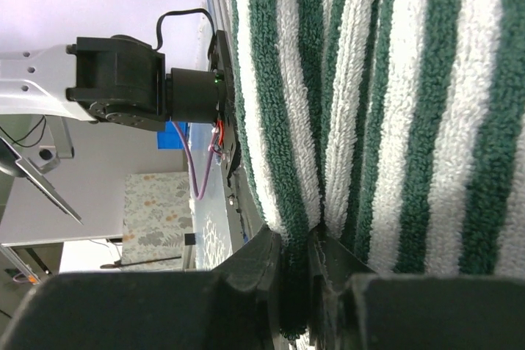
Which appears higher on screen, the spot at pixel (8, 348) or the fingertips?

The fingertips are higher in the picture.

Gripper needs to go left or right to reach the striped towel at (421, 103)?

That's right.

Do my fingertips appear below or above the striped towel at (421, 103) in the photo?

In the photo, the fingertips are below the striped towel at (421, 103).

